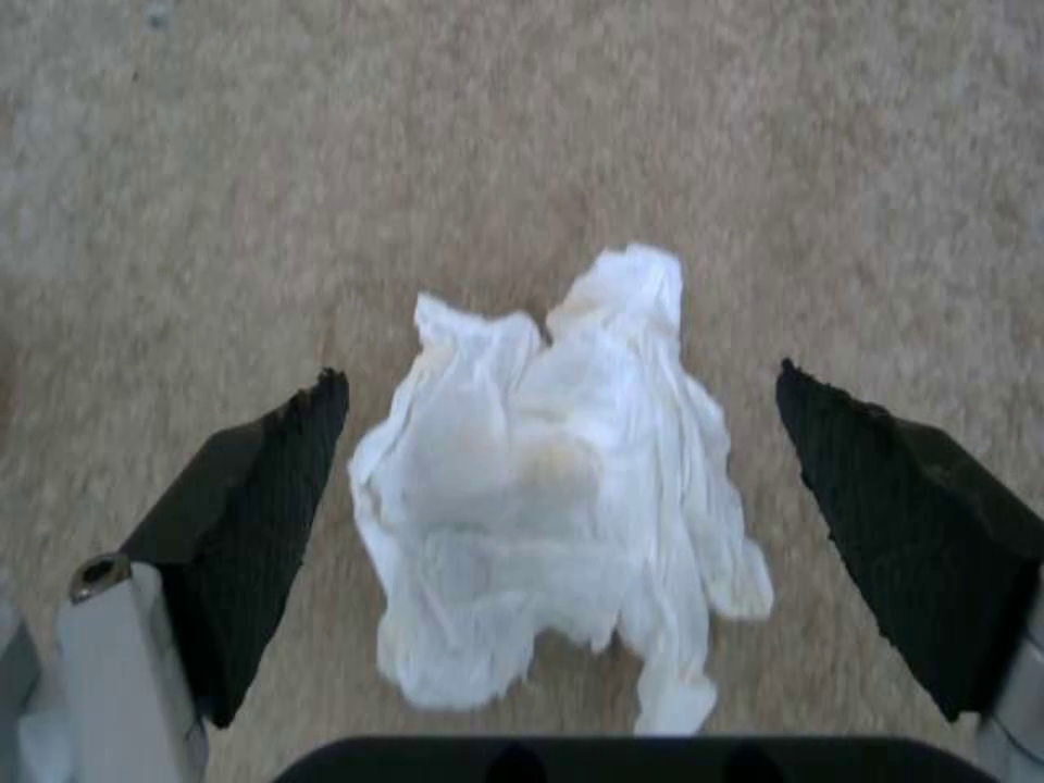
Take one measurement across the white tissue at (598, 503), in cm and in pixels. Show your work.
True size ≈ 10.2 cm
Endpoints: (370, 558), (729, 473)
Apparent size = √((729 - 370)² + (558 - 473)²) = 369 px
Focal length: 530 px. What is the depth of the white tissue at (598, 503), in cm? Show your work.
Distance = focal length · true size / apparent size = 530 · 10.2 / 369 = 14.7 cm
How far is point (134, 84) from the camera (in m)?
0.179
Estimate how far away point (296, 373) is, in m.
0.161
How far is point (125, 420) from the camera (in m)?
0.155
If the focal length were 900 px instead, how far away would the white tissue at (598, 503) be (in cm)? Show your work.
Distance = focal length · true size / apparent size = 900 · 10.2 / 369 = 24.9 cm
